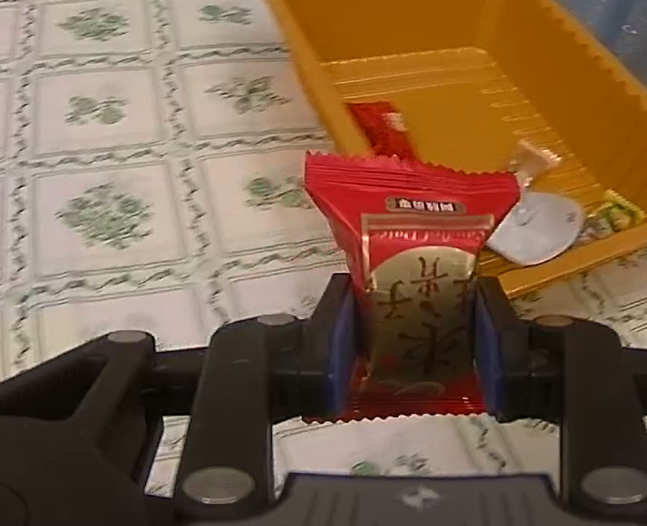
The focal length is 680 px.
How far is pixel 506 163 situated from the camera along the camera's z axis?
0.422 metres

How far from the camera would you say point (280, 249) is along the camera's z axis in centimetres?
35.9

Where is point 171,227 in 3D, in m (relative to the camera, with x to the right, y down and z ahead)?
(-0.081, -0.017, 0.356)

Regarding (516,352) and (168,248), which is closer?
(516,352)

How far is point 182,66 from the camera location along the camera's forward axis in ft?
1.427

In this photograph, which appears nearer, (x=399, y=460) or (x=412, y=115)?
(x=399, y=460)

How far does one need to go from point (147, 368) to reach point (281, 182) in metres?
0.297

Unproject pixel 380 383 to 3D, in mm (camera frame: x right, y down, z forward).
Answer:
(12, 26, 145)

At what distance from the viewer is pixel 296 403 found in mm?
100

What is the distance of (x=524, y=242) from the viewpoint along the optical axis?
0.292 m

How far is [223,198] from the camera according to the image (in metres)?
0.374

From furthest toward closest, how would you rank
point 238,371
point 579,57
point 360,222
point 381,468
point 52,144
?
point 579,57 → point 52,144 → point 381,468 → point 360,222 → point 238,371

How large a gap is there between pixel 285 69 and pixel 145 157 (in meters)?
0.123

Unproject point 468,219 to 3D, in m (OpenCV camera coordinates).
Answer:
(0.030, -0.009, 0.141)

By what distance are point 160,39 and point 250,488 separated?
0.428m

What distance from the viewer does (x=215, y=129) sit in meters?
0.405

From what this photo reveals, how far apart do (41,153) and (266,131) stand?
13.8 cm

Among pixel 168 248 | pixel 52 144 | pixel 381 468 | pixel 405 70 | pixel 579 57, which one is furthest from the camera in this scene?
pixel 405 70

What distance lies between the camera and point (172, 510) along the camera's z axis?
0.218ft

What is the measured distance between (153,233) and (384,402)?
0.764 feet

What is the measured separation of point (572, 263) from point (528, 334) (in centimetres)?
20.3

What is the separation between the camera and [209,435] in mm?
77

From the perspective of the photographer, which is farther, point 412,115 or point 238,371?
point 412,115
